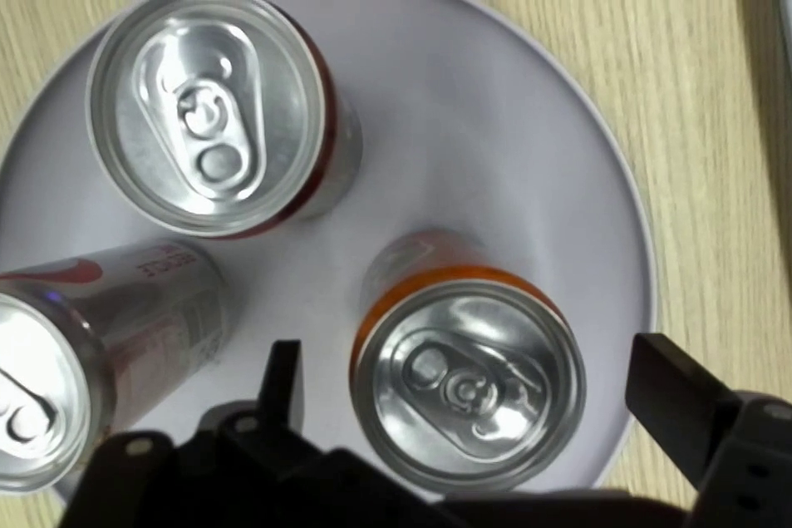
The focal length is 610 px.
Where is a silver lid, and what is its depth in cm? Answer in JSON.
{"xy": [208, 105], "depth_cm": 13.4}
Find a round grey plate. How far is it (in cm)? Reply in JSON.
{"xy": [492, 165], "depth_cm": 23.1}
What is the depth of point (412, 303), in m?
0.139
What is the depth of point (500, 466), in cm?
14.7
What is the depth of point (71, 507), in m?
0.090
